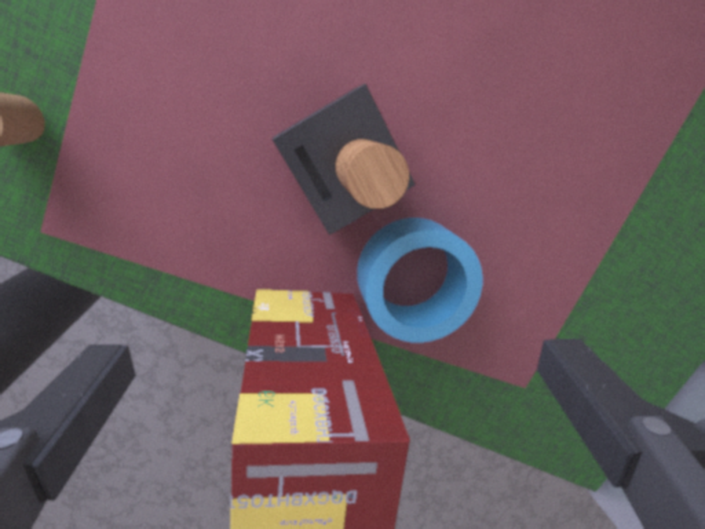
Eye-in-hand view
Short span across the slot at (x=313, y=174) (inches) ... 0.3
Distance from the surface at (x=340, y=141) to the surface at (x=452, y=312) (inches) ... 7.1
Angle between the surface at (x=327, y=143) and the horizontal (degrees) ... 0
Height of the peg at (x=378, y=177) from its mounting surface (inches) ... 2.4
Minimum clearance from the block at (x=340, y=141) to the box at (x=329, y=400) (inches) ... 2.8
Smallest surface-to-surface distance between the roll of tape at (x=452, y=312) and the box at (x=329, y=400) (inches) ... 0.3
